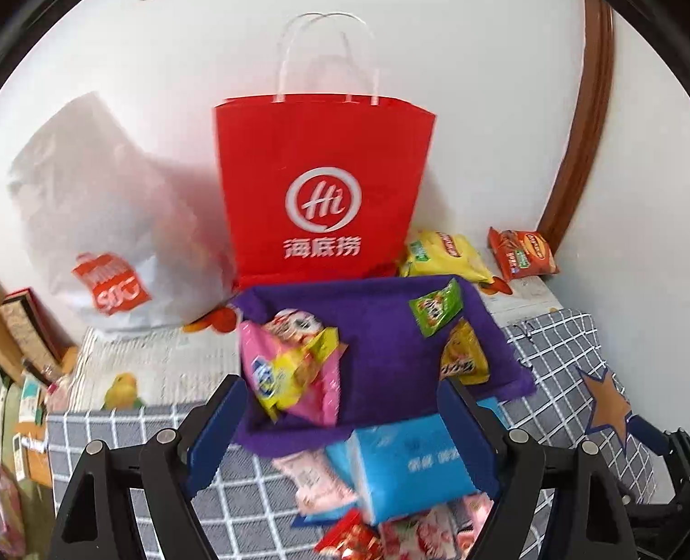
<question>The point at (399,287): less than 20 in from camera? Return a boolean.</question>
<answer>True</answer>
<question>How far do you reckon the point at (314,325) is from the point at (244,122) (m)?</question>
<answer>0.223</answer>
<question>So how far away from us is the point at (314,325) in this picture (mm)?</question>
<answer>294</answer>
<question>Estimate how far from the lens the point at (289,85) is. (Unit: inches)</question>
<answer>12.1</answer>
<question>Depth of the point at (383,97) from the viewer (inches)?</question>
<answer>12.7</answer>
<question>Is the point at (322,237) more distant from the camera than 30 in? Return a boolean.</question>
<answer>False</answer>
